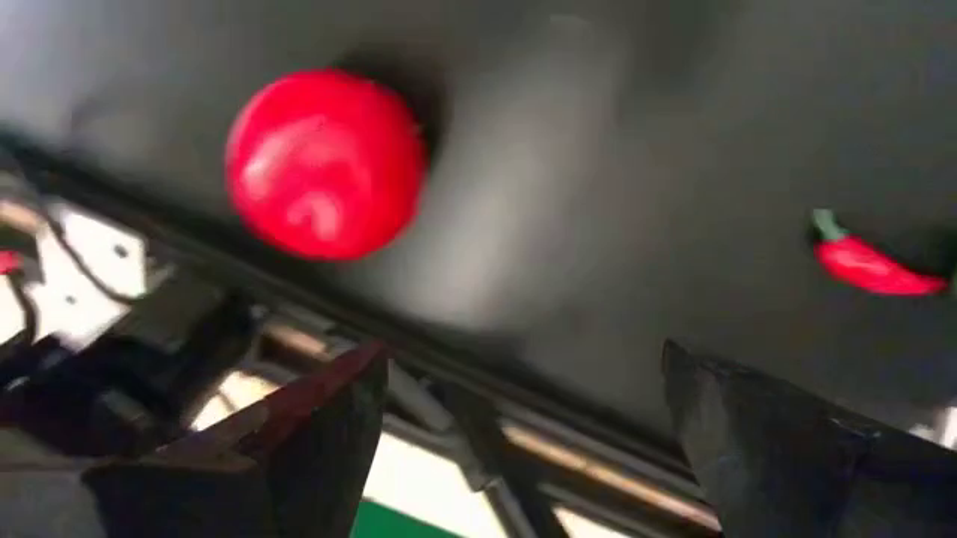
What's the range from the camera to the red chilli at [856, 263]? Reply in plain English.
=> That's 19 cm.
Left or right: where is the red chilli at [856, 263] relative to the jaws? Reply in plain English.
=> That's right.
